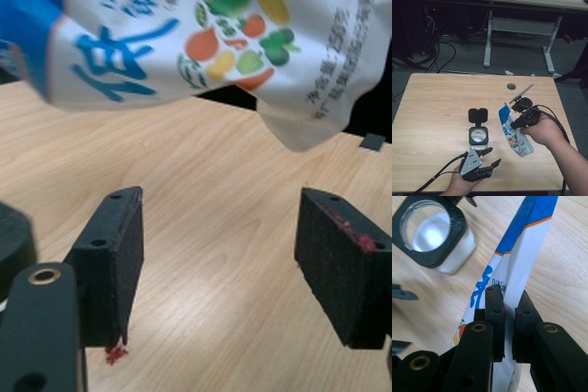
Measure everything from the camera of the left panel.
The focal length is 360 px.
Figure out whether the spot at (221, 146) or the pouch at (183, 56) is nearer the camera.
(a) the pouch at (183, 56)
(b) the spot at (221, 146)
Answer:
a
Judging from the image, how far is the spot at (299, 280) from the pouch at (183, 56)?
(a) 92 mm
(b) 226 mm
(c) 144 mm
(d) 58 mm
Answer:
c
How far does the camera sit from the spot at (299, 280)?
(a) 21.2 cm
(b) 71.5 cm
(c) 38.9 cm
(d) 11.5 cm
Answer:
a
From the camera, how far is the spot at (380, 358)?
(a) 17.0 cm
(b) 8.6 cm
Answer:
a
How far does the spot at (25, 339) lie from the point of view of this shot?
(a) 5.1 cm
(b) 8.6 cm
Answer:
a
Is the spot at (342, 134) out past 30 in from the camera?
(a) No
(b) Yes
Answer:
a
